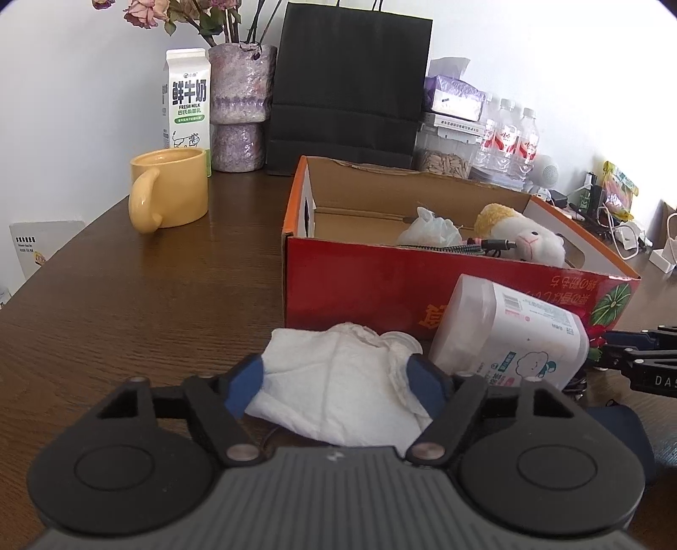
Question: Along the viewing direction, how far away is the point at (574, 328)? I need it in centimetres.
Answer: Maybe 13.3 centimetres.

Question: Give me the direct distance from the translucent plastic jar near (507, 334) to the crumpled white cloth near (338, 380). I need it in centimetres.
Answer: Best guess: 8.5 centimetres.

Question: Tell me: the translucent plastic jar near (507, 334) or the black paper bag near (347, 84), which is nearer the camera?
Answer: The translucent plastic jar is closer to the camera.

